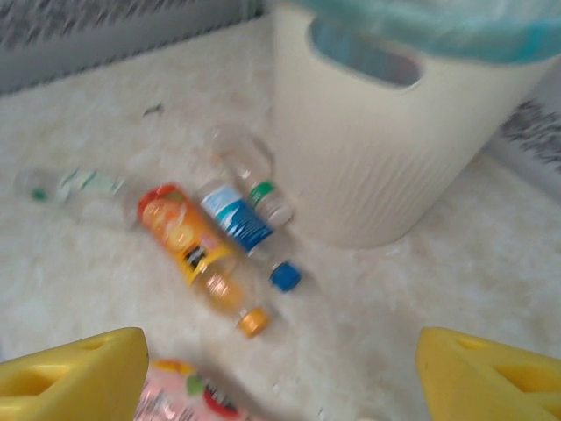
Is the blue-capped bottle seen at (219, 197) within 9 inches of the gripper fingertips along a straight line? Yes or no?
No

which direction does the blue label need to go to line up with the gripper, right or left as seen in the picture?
right

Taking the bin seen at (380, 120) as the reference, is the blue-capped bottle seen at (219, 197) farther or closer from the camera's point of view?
farther

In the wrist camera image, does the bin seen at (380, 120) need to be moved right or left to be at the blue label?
left

